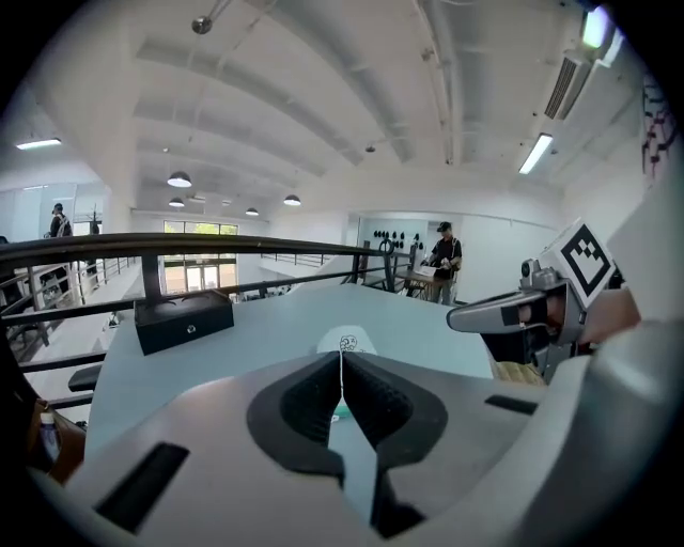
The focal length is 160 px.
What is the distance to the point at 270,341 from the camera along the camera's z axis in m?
0.38

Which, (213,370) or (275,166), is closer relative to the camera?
(213,370)

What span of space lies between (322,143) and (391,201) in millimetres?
2358

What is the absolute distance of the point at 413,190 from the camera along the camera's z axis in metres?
3.80

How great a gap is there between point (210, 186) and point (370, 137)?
481.7 centimetres

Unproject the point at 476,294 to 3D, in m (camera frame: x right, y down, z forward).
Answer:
(3.328, 0.512, 3.306)

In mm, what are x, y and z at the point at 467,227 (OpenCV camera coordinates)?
(3131, -1158, 3339)

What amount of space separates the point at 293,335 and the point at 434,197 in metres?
4.53

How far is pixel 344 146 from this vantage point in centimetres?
354.1

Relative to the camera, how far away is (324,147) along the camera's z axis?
3556 mm

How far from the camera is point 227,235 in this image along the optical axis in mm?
572

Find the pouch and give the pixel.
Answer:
(344, 342)

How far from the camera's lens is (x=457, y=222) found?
147.87 inches

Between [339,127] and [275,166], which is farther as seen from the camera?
[275,166]

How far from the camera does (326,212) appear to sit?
5.27 m

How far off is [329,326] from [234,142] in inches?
185.44

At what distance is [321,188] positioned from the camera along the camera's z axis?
5.14 meters

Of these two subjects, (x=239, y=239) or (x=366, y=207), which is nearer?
(x=239, y=239)
